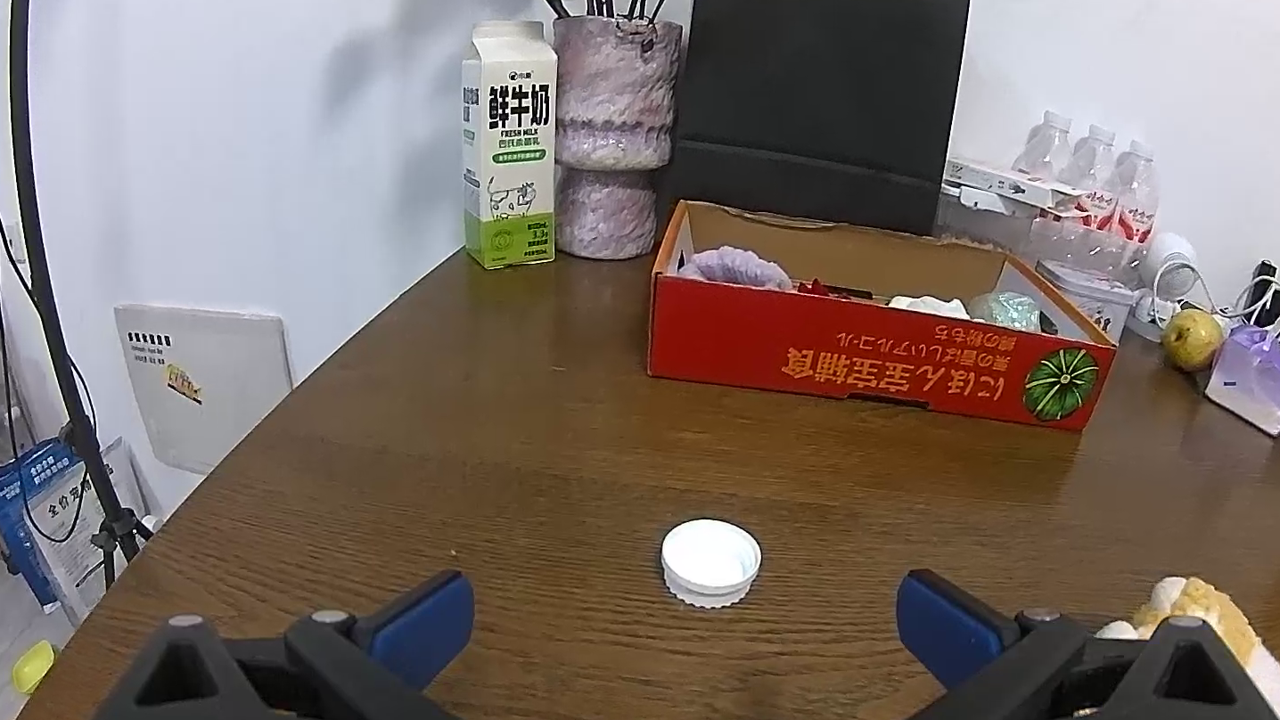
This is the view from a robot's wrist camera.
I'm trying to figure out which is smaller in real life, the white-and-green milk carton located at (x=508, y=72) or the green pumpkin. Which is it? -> green pumpkin
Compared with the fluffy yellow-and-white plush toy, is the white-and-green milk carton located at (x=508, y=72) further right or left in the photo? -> left
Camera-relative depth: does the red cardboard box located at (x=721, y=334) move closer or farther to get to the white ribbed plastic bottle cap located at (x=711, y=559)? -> closer
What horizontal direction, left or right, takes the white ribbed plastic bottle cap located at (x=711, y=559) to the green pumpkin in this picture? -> right
